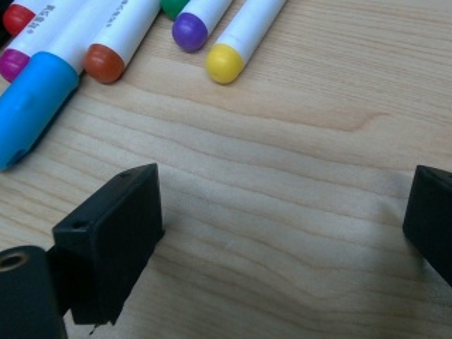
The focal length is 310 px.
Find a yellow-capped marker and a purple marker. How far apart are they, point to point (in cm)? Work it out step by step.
Yellow-capped marker: pixel (233, 50), depth ≈ 12.3 cm
Purple marker: pixel (199, 17), depth ≈ 13.2 cm
Offset in the image plane ≈ 2.3 cm
Depth offset = 13.2 - 12.3 = 0.9 cm
Distance = √(offset in the image plane² + depth offset²) = √(2.3² + 0.9²) = 2.5 cm
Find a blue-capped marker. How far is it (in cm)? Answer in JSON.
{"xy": [10, 127], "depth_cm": 10.7}
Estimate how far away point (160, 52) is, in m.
0.140
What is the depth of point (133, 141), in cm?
11.9
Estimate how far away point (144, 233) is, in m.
0.079
